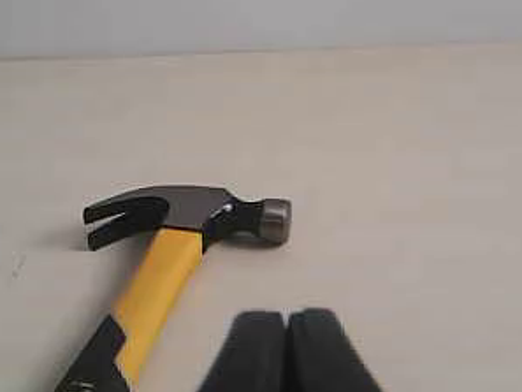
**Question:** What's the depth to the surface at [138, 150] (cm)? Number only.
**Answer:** 57.9

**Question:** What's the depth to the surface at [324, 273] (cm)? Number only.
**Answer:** 45.4

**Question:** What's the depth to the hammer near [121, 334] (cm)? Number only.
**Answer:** 39.0

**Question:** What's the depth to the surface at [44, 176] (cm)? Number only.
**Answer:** 55.6

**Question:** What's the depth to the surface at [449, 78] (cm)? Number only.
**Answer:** 65.3

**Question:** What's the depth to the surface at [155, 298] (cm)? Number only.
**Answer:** 41.1

